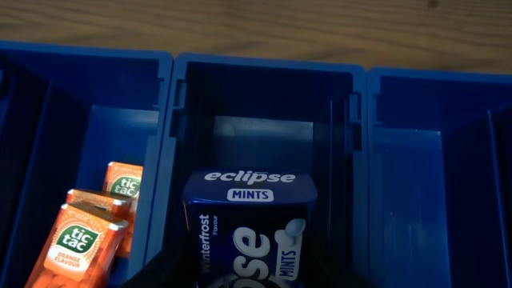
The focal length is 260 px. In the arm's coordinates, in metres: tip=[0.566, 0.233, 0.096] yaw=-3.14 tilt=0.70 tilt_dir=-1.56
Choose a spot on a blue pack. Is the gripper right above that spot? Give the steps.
Blue pack: at (250, 205)
Going straight down, the gripper lands at: (255, 226)
Gap right in the picture ≈ -0.001 m
Gap up in the picture ≈ 0.008 m
Picture right, in the arm's axes = (cos(yaw), sin(yaw)) = (cos(-3.14), sin(-3.14)) = (-1.000, -0.002)
Picture up, in the arm's axes = (-sin(yaw), cos(yaw)) = (0.002, -1.000)
Move = gap right · picture right + gap up · picture up = -0.001 · (-1.000, -0.002) + 0.008 · (0.002, -1.000) = (0.001, -0.008) m
New position = tip + move = (0.566, 0.233) + (0.001, -0.008) = (0.567, 0.225) m
Length of the move = √(0.001² + (-0.008)²) = 0.008 m
Lined up (within 0.02 m)? 0.008 < 0.02, so yes
